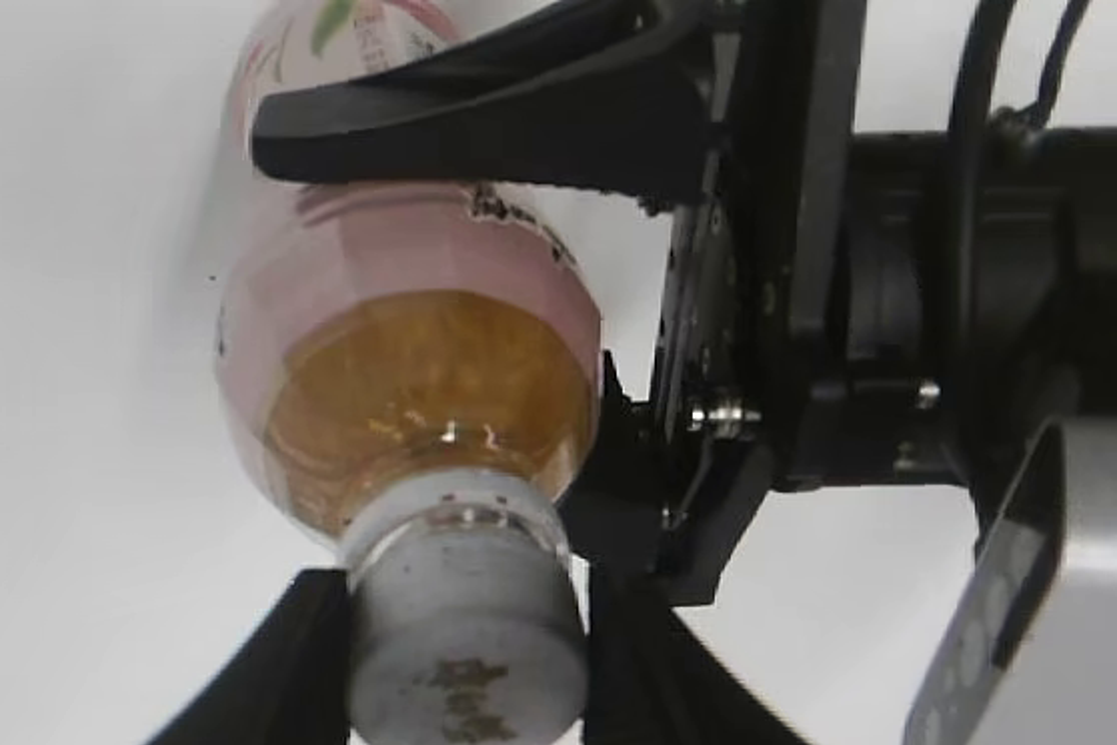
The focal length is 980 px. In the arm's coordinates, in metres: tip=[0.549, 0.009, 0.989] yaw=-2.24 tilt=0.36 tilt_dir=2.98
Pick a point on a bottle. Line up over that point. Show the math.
Bottle: at (419, 381)
Going straight down, the gripper lands at: (471, 650)
Offset right in the image ≈ -0.001 m
Offset up in the image ≈ 0.018 m
Image right, in the arm's axes = (cos(yaw), sin(yaw)) = (cos(-2.24), sin(-2.24)) = (-0.620, -0.784)
Image up, in the arm's axes = (-sin(yaw), cos(yaw)) = (0.784, -0.620)
Move = offset right × image right + offset up × image up = -0.001 × (-0.620, -0.784) + 0.018 × (0.784, -0.620) = (0.015, -0.010) m
Goal = tip + move = (0.549, 0.009) + (0.015, -0.010) = (0.564, -0.001) m
Distance to move = √(0.015² + (-0.010)²) = 0.018 m
Lined up to begin with (within 0.02 m)? 0.018 < 0.02, so yes
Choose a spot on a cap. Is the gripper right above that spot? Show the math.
Cap: at (467, 681)
Going straight down, the gripper lands at: (471, 650)
Offset right in the image ≈ -0.003 m
Offset up in the image ≈ 0.009 m, ignoring height (the point only appears below the landing spot because of the viewpoint)
Image right, in the arm's axes = (cos(yaw), sin(yaw)) = (cos(-2.24), sin(-2.24)) = (-0.620, -0.784)
Image up, in the arm's axes = (-sin(yaw), cos(yaw)) = (0.784, -0.620)
Move = offset right × image right + offset up × image up = -0.003 × (-0.620, -0.784) + 0.009 × (0.784, -0.620) = (0.009, -0.003) m
Goal = tip + move = (0.549, 0.009) + (0.009, -0.003) = (0.558, 0.006) m
Distance to move = √(0.009² + (-0.003)²) = 0.009 m
Lined up (within 0.02 m)? 0.009 < 0.02, so yes
